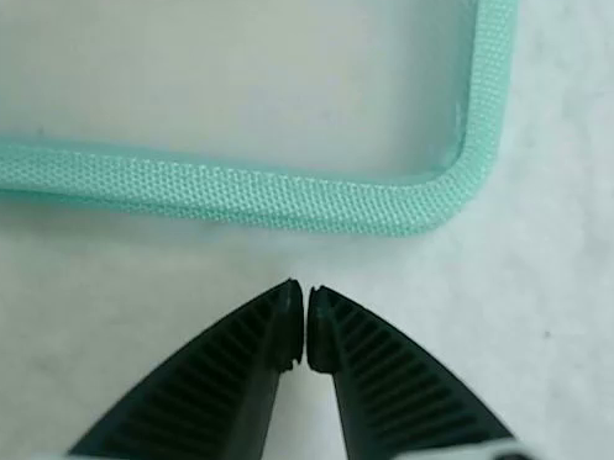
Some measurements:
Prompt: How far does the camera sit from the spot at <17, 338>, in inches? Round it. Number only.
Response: 6

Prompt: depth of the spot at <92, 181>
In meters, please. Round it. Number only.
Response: 0.15

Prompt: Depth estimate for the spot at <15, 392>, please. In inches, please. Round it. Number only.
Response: 6

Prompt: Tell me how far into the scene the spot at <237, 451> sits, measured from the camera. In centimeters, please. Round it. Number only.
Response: 9

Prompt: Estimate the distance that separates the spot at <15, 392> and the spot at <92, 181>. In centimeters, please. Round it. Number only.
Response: 6

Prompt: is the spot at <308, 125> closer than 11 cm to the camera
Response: No

